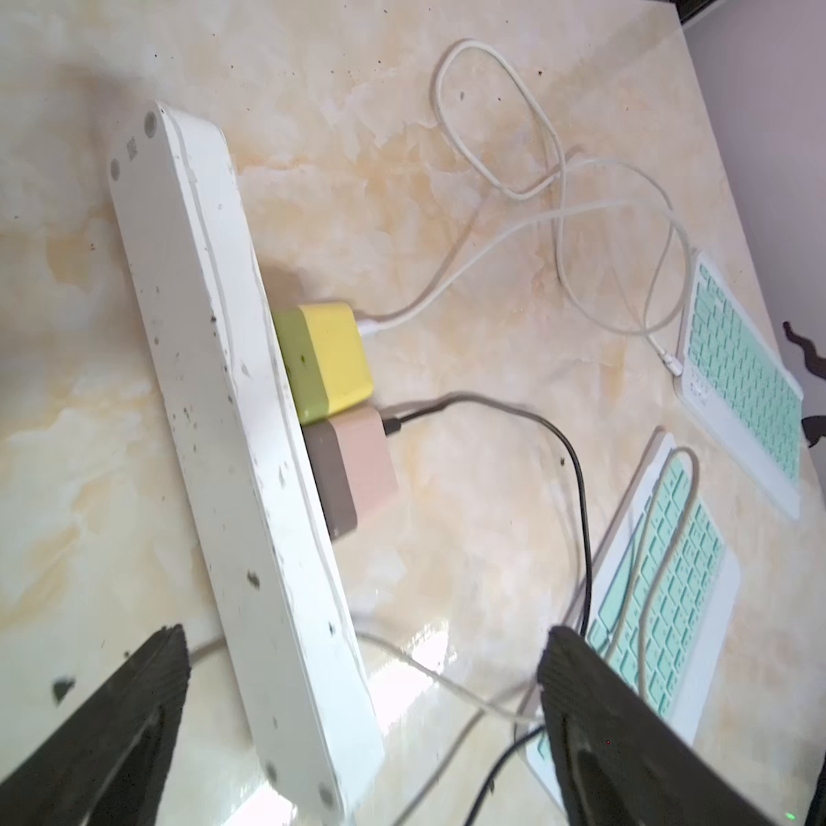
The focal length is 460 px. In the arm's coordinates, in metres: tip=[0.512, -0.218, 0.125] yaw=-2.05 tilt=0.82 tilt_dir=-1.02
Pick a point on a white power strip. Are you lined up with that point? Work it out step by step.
White power strip: pixel (294, 652)
Going straight down, the gripper lands at: (267, 604)
Offset right in the image ≈ 0.008 m
Offset up in the image ≈ -0.014 m
Image right, in the arm's axes = (cos(yaw), sin(yaw)) = (cos(-2.05), sin(-2.05)) = (-0.461, -0.887)
Image up, in the arm's axes = (-sin(yaw), cos(yaw)) = (0.887, -0.461)
Move = offset right × image right + offset up × image up = 0.008 × (-0.461, -0.887) + (-0.014) × (0.887, -0.461) = (-0.016, -0.001) m
Target = tip + move = (0.512, -0.218) + (-0.016, -0.001) = (0.496, -0.219) m
Length of the move = √((-0.016)² + (-0.001)²) = 0.016 m
Lined up (within 0.02 m)? 0.016 < 0.02, so yes
